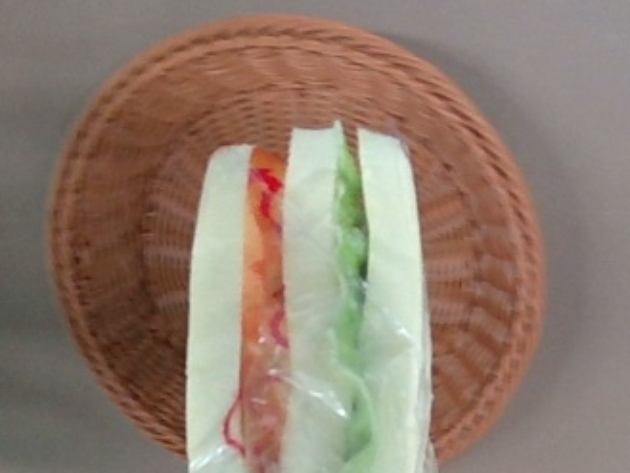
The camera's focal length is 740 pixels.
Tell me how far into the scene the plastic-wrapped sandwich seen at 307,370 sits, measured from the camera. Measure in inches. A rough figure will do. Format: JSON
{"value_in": 5}

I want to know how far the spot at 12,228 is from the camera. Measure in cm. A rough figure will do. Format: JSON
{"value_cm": 53}

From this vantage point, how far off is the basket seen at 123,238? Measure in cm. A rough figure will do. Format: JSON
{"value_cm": 49}

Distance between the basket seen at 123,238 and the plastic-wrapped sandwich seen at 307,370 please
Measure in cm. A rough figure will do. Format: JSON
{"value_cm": 38}

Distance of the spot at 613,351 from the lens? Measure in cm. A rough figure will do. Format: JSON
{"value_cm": 46}

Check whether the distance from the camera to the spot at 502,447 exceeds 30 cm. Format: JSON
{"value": true}

